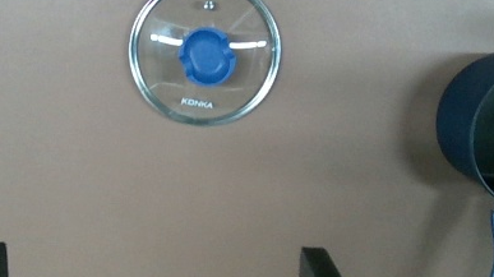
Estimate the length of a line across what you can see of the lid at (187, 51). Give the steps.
Real span: about 17.3 cm
Opposite edges: (129, 51), (280, 51)
Span in the image = 280 - 129 = 151 px
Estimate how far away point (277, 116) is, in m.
0.588
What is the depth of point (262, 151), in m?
0.594
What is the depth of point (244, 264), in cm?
61.6
